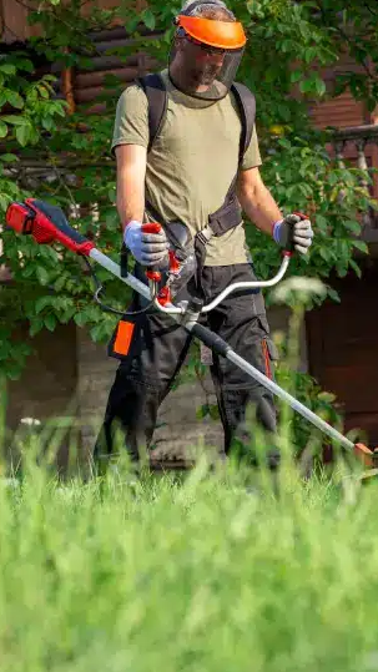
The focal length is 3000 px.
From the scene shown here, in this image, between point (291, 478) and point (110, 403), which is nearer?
point (291, 478)

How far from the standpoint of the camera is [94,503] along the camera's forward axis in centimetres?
889

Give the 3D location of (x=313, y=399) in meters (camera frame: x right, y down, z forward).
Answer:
(0.95, 0.48, 22.88)

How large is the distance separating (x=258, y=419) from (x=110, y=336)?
432 inches

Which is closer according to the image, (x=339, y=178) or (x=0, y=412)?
(x=0, y=412)

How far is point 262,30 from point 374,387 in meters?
16.6

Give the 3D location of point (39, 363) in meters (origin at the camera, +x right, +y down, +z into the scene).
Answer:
(-1.94, 0.36, 38.99)

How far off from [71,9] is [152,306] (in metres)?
13.1

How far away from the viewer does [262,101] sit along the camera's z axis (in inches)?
885

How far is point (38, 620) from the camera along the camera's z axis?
5.55 metres

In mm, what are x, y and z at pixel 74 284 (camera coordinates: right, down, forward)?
(-831, -370, 21754)

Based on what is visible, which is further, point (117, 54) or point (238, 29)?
point (117, 54)

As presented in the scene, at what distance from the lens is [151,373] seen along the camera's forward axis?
1156 cm

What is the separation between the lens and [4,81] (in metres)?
22.2

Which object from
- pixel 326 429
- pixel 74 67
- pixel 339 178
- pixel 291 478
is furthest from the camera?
pixel 74 67

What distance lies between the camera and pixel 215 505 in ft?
27.2

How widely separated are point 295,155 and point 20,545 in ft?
49.8

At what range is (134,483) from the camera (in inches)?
379

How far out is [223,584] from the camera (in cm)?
596

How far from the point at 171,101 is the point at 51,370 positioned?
27.1 metres

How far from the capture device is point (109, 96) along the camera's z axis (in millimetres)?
22781

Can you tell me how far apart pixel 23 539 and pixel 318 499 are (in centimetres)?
220

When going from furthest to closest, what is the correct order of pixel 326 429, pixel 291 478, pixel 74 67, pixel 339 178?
pixel 74 67
pixel 339 178
pixel 326 429
pixel 291 478
